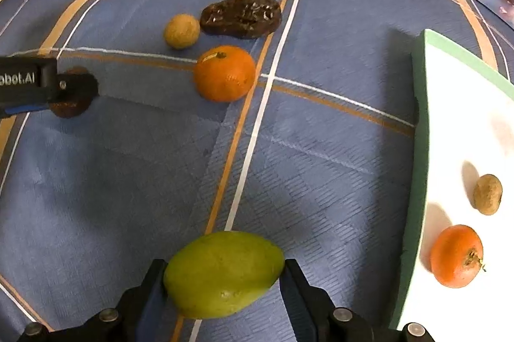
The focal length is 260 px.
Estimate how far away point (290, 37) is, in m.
0.16
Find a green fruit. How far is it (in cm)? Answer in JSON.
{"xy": [219, 273], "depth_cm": 9.7}
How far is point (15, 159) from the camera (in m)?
0.17
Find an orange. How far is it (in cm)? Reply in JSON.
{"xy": [224, 71], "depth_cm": 13.0}
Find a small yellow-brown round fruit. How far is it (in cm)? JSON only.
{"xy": [181, 31], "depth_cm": 15.1}
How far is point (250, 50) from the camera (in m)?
0.16
